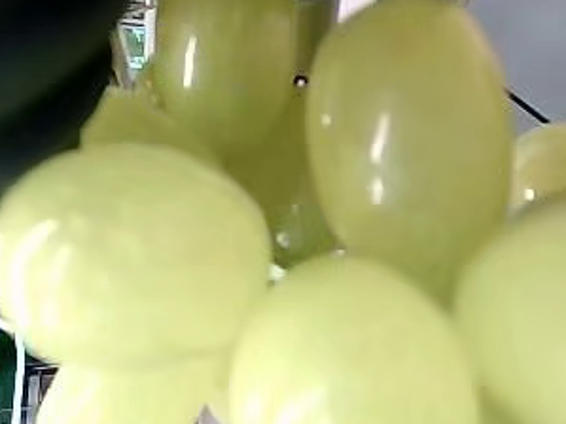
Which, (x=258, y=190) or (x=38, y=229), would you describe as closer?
(x=38, y=229)

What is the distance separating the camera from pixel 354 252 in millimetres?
77

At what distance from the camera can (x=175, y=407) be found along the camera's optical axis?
0.256ft

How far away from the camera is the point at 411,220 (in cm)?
7.3

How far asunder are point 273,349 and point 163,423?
2.7cm

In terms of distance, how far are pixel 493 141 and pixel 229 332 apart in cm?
3.7

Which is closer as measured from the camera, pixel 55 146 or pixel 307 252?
pixel 55 146

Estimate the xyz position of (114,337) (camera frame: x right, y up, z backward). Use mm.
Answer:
(-17, -12, -57)

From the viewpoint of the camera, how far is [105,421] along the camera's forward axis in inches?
2.94

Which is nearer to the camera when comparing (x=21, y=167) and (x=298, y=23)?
(x=21, y=167)

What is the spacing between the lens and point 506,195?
2.99 inches

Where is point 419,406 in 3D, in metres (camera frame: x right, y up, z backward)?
(0.013, -0.019, -0.060)

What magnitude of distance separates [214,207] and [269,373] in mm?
18

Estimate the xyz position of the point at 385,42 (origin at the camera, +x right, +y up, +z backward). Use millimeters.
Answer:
(11, 19, -72)

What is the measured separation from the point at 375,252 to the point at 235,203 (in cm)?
2.0

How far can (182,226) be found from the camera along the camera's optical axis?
60 millimetres

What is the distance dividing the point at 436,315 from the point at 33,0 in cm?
4.9

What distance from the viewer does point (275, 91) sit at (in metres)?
0.086

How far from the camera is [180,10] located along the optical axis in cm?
8.0

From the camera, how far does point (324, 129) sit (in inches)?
2.97
